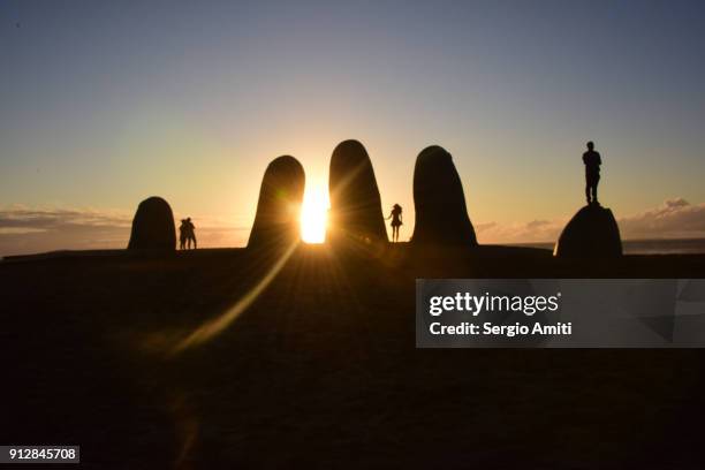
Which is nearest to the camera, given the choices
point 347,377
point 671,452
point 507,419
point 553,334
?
point 671,452

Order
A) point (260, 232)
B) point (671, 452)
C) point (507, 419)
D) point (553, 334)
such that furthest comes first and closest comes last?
point (260, 232), point (553, 334), point (507, 419), point (671, 452)

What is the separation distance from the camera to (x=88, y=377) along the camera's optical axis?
745 cm

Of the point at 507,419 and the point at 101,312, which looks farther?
the point at 101,312

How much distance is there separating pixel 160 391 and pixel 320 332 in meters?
3.04

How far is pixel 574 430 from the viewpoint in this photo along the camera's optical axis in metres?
5.34

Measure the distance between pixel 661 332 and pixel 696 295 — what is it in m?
1.57

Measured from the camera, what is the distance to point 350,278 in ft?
50.1

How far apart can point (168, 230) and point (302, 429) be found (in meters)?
25.2

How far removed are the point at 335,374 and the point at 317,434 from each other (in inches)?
74.2

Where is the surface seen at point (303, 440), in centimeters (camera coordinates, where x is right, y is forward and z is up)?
(-40, 534, -169)

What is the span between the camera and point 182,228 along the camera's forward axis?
30672 millimetres

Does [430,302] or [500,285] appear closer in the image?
[430,302]

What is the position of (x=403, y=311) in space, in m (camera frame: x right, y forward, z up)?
(0.87, 10.99, -1.30)

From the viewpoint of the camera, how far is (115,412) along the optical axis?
6.22 m

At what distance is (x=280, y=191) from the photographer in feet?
82.1

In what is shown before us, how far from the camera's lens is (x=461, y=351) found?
8438 mm

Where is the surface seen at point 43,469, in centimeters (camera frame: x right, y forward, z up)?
(-239, 501, -181)

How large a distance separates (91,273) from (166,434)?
12.9 meters

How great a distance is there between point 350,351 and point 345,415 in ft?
7.84

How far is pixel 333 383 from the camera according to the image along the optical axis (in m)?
7.06

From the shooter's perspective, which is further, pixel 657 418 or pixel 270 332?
pixel 270 332

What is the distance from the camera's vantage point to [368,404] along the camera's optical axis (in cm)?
627
